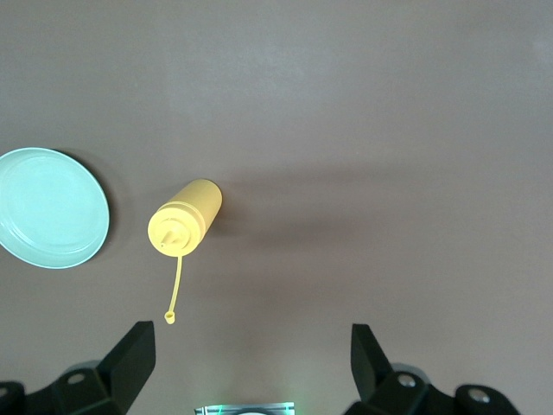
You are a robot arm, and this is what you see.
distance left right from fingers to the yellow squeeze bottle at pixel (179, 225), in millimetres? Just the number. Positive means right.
-100

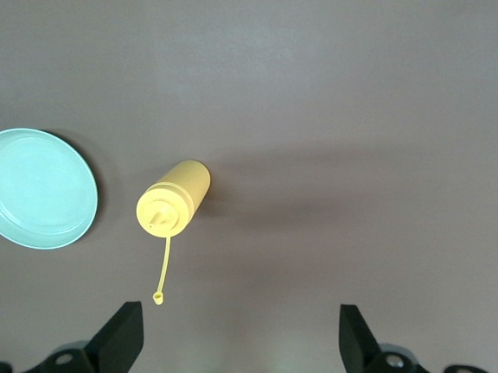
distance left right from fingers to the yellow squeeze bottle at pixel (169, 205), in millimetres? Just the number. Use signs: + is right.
-97

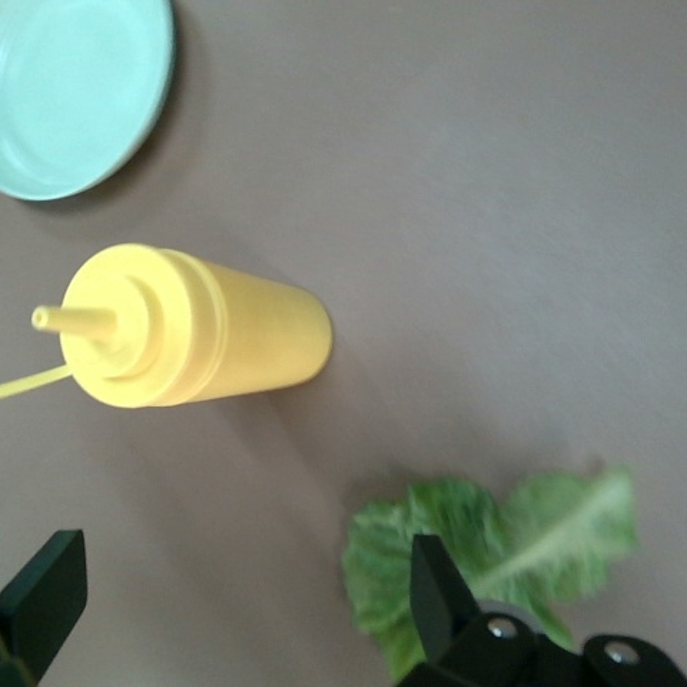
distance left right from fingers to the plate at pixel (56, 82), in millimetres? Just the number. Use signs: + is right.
-166

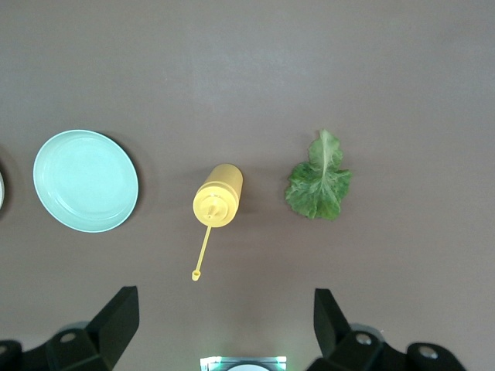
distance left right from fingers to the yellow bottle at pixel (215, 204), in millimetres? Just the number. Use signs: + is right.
-33

